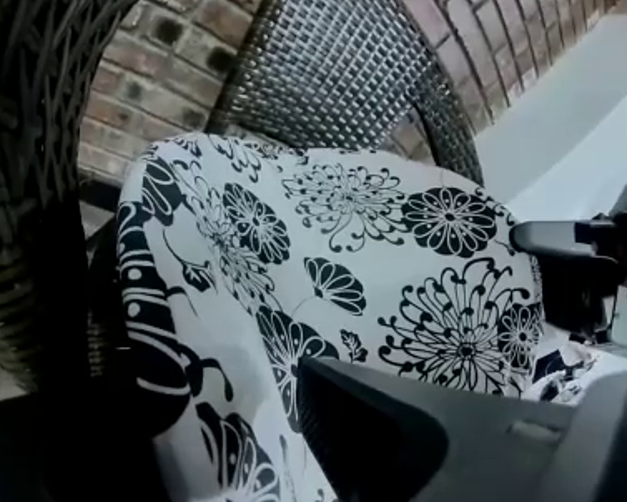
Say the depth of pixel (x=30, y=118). 1.1 inches
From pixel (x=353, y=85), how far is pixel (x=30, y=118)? 13.9 inches
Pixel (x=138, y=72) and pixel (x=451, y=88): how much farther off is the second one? 2.9 inches
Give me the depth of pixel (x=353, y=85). 11.9 inches
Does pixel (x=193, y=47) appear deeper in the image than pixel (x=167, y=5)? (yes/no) yes
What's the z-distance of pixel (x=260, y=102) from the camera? 9.7 inches
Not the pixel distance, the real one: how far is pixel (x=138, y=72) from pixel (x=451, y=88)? 19.9 inches
